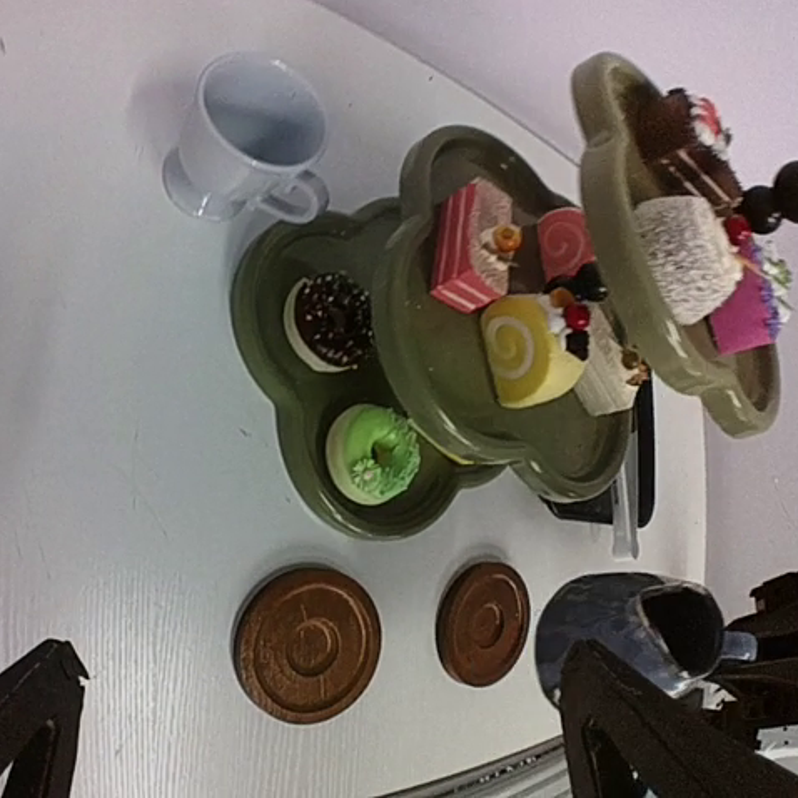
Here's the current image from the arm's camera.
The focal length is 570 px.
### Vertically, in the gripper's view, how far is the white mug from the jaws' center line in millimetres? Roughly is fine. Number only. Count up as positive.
91

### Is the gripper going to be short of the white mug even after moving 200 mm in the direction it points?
Yes

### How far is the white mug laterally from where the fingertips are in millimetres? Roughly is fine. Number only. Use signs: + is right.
-46

